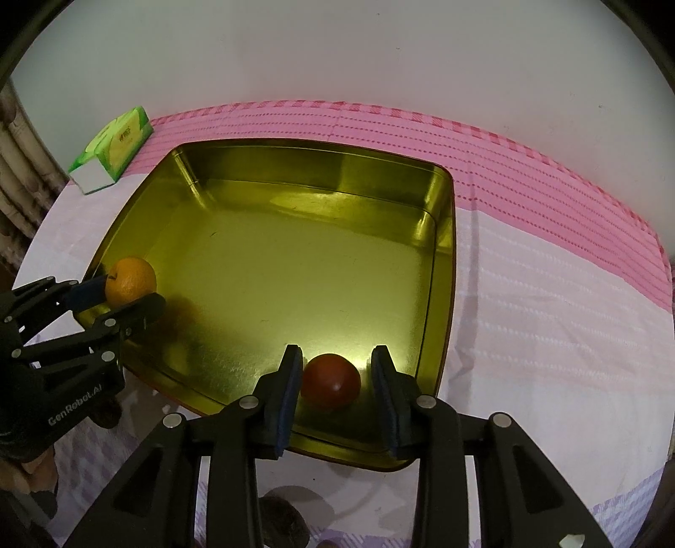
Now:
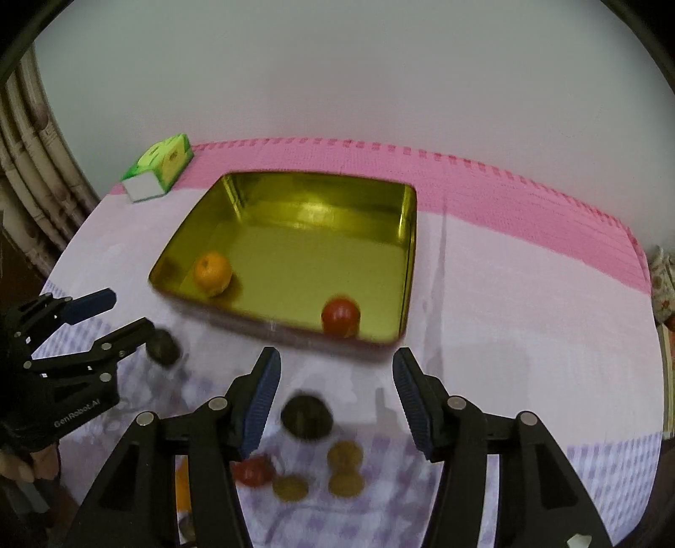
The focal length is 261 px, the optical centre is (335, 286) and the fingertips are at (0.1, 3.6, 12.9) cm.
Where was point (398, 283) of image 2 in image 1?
[416, 301]
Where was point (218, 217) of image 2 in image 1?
[167, 206]
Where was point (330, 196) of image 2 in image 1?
[320, 176]
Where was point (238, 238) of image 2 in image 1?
[194, 233]
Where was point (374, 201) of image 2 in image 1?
[384, 186]
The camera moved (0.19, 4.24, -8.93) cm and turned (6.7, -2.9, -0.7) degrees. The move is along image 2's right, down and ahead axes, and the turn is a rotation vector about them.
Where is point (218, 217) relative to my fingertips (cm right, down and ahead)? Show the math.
In image 1: (167, 206)
Lens distortion: too large to triangulate
Estimated depth: about 30.2 cm
Right of the camera: about -15.0 cm
Down from the camera: about -8.9 cm
Offset = (right, down, depth) - fingertips = (-15.0, -8.9, 30.2) - (0.1, 3.6, 12.9) = (-15.1, -12.5, 17.3) cm
Between the fingers? no
